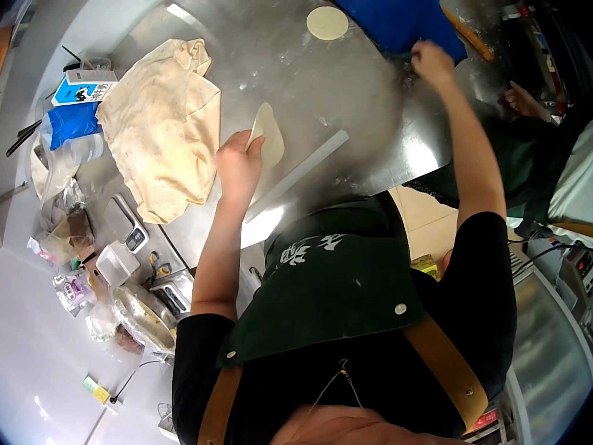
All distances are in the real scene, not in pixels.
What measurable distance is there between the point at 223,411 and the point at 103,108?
844 mm

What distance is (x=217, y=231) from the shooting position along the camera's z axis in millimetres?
340

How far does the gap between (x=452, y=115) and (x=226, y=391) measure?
494mm

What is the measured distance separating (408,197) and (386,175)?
35.66 inches

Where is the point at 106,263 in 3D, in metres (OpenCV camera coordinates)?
(-0.822, 0.179, 0.722)

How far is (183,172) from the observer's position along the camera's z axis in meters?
0.535

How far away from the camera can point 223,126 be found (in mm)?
494

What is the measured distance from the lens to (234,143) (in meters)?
0.313

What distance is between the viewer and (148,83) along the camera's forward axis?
41.5 cm

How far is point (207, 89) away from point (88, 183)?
2.135 ft

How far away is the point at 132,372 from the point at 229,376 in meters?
1.067

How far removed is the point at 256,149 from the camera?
0.347 meters

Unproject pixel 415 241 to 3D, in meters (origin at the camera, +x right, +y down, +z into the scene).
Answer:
(0.821, 0.129, 1.419)

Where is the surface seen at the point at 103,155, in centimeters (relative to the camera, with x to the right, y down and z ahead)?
(-65.9, -23.5, 54.6)

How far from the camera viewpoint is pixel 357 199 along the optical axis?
52.5 centimetres

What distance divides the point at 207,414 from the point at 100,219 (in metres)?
0.881

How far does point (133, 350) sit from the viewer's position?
0.766 metres

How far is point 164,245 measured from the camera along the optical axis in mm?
657
